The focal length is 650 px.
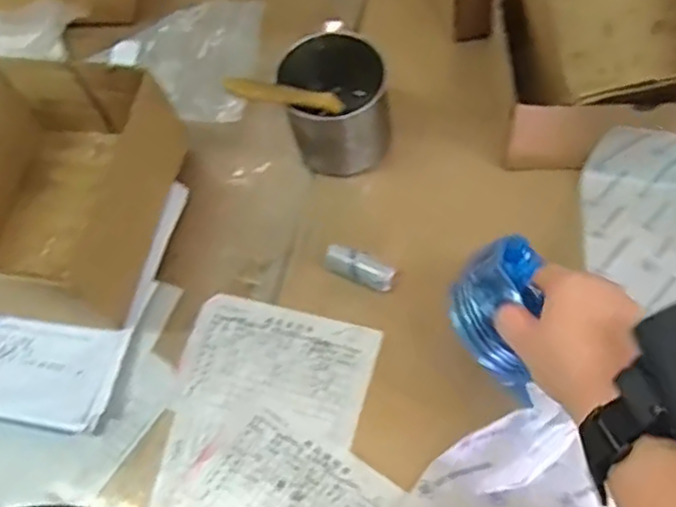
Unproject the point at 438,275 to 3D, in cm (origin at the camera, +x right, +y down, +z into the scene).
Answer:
(8.5, 1.8, 54.4)

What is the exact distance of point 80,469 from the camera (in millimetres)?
511

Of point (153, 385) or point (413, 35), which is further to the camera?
point (413, 35)

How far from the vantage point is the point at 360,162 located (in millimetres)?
578

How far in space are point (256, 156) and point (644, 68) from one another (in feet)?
1.143

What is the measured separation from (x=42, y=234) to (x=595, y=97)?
45.6cm

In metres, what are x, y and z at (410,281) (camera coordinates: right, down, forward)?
(0.062, 0.023, 0.544)

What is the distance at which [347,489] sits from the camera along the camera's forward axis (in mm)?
467

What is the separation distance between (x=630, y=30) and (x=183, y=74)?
1.382 ft

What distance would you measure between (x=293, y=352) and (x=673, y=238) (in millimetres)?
314

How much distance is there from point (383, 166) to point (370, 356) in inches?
6.91

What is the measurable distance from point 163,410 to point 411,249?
23.4cm

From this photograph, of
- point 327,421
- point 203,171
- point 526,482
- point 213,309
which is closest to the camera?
point 526,482

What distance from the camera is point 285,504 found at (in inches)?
18.40

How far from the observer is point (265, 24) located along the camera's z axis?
684 millimetres

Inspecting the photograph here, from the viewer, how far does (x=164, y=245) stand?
1.887ft

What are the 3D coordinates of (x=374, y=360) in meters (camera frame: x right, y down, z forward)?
(0.029, 0.083, 0.509)

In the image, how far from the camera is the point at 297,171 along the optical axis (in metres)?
0.586

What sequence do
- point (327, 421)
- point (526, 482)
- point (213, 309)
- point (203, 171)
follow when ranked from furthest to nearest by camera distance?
1. point (203, 171)
2. point (213, 309)
3. point (327, 421)
4. point (526, 482)

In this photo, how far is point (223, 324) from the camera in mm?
537

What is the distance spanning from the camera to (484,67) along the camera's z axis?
2.025 ft

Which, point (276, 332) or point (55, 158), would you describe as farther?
point (55, 158)
